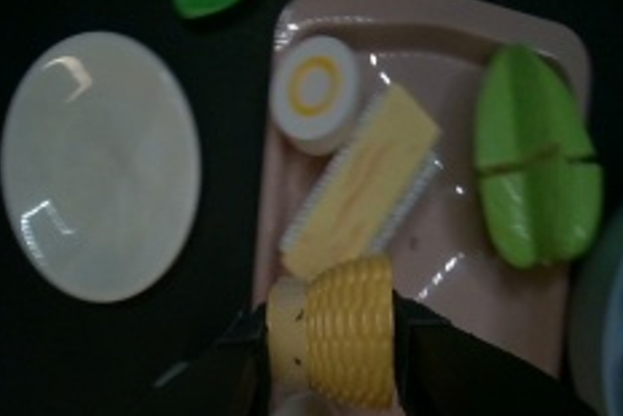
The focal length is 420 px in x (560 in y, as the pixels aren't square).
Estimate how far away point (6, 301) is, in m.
0.24
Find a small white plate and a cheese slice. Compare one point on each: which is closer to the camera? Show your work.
Small white plate: at (103, 159), depth ≈ 22.6 cm
Cheese slice: at (361, 186), depth ≈ 19.3 cm
Compare the depths: 19.3 < 22.6
Closer: cheese slice
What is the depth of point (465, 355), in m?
0.10
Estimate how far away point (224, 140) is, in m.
0.23
